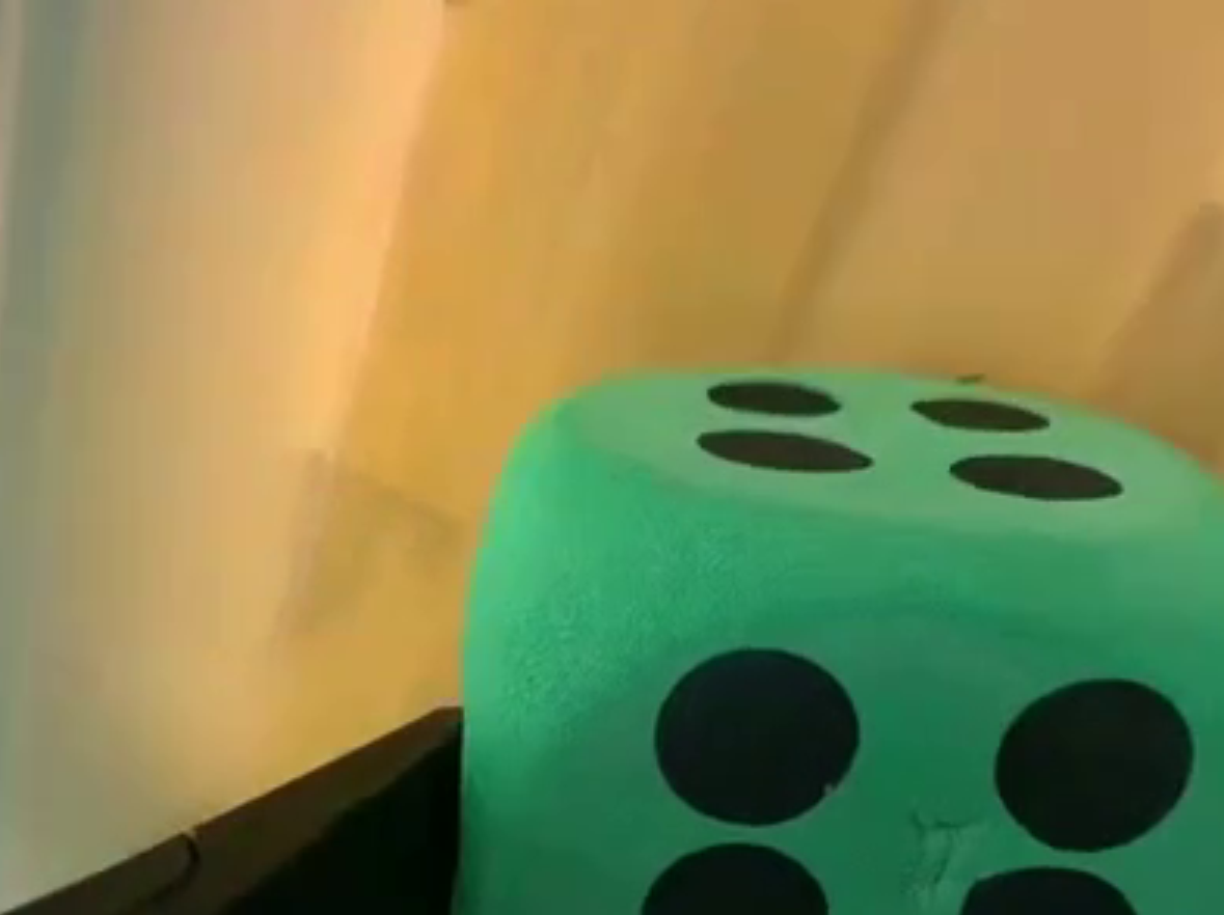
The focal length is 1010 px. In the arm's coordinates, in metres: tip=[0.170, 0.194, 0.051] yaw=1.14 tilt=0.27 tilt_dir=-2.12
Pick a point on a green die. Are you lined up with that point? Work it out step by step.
Green die: at (879, 764)
Going straight down, the gripper lands at: (852, 745)
Offset right in the image: about 0.007 m
Offset up in the image: about 0.013 m
Image right, in the arm's axes = (cos(yaw), sin(yaw)) = (cos(1.14), sin(1.14)) = (0.418, 0.909)
Image up, in the arm's axes = (-sin(yaw), cos(yaw)) = (-0.909, 0.418)
Move = offset right * image right + offset up * image up = 0.007 * (0.418, 0.909) + 0.013 * (-0.909, 0.418) = (-0.009, 0.012) m
Target = tip + move = (0.170, 0.194) + (-0.009, 0.012) = (0.161, 0.206) m
Length of the move = sqrt((-0.009)^2 + 0.012^2) = 0.015 m
Lined up (within 0.02 m)? 0.015 < 0.02, so yes
